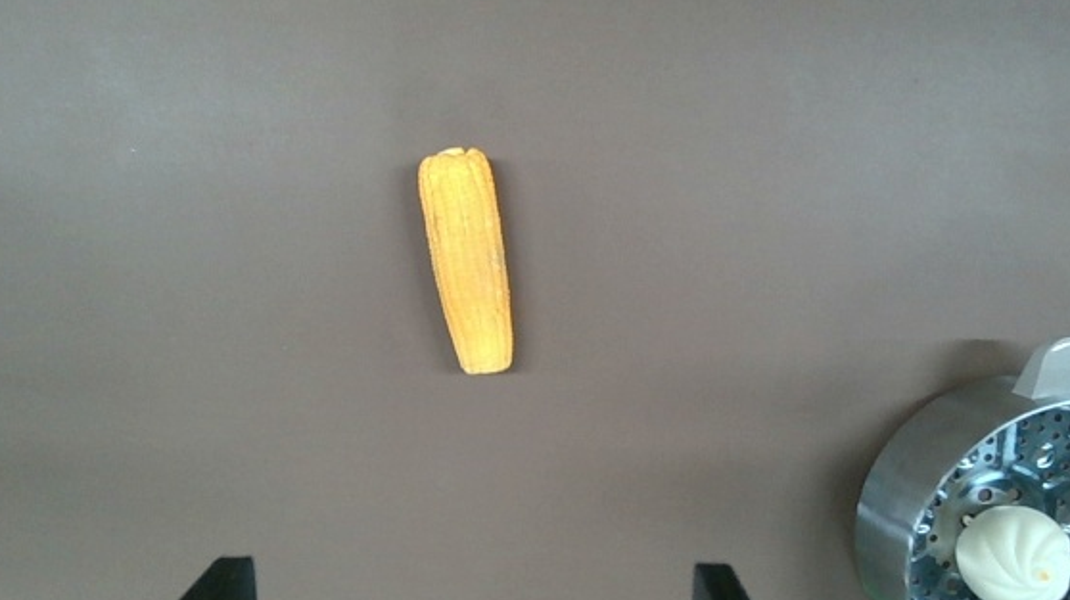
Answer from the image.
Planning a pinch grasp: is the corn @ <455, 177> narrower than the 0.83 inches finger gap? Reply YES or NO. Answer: NO
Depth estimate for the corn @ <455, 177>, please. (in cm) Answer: Estimated at 48.5 centimeters.
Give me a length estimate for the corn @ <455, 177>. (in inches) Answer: Somewhere around 6.0 inches.
